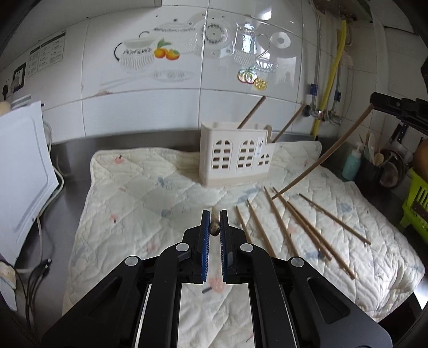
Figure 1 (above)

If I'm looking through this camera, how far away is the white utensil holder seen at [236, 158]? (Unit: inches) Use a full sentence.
From the lens, the white utensil holder seen at [236, 158] is about 15 inches away.

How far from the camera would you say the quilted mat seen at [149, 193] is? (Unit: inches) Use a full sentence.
Along the camera's viewing axis, the quilted mat seen at [149, 193] is 14 inches out.

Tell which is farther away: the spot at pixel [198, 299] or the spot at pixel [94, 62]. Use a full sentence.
Seen from the camera, of the spot at pixel [198, 299] and the spot at pixel [94, 62] the further one is the spot at pixel [94, 62].

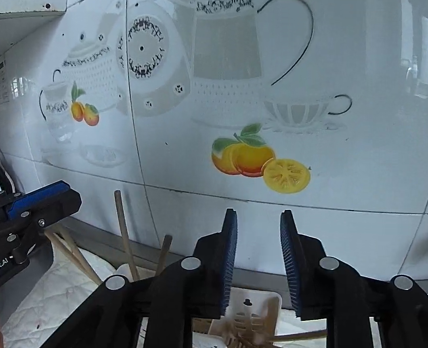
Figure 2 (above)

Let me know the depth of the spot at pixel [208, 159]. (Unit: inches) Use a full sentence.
The estimated depth of the spot at pixel [208, 159] from the camera is 10 inches.

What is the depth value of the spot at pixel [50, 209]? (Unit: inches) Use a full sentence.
Along the camera's viewing axis, the spot at pixel [50, 209] is 6 inches out.

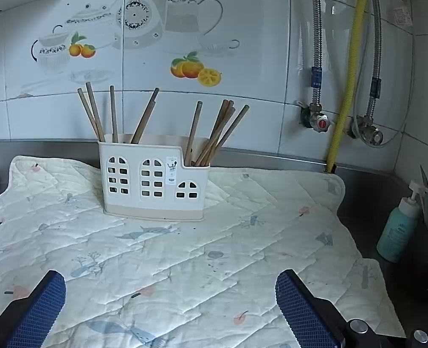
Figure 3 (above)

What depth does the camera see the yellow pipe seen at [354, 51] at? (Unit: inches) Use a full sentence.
The distance from the camera to the yellow pipe seen at [354, 51] is 16 inches.

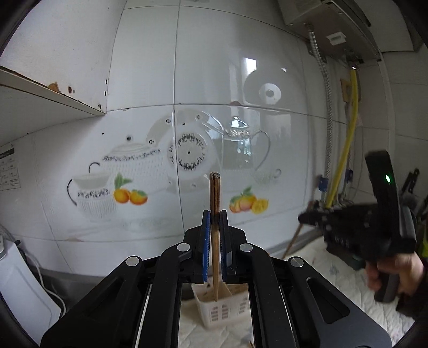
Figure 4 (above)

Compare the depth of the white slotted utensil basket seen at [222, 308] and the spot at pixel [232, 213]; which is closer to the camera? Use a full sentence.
Comparing the white slotted utensil basket seen at [222, 308] and the spot at pixel [232, 213], the smaller distance from the camera belongs to the white slotted utensil basket seen at [222, 308].

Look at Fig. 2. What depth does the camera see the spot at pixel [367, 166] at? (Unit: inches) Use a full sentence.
The distance between the lens and the spot at pixel [367, 166] is 8 inches.

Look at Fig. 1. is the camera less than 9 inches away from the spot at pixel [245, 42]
No

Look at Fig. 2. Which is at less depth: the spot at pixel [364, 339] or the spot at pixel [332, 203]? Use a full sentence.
Of the spot at pixel [332, 203] and the spot at pixel [364, 339], the one nearer the lens is the spot at pixel [364, 339].

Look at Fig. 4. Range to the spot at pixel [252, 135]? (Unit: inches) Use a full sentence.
From the lens, the spot at pixel [252, 135] is about 13 inches away.

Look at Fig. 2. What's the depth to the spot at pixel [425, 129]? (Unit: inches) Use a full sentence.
Looking through the camera, the spot at pixel [425, 129] is about 6 inches away.

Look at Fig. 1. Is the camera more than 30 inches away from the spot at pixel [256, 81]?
No

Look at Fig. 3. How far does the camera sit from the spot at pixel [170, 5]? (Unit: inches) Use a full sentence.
The camera is separated from the spot at pixel [170, 5] by 17 inches.

